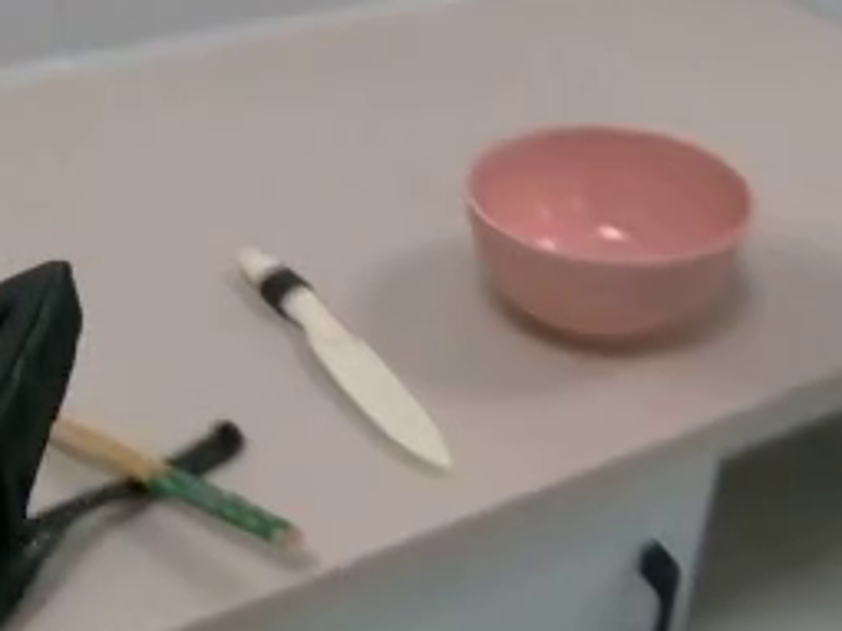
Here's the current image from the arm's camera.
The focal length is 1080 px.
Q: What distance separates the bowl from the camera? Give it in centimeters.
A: 62.5 cm
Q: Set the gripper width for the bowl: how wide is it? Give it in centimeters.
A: 13.0 cm
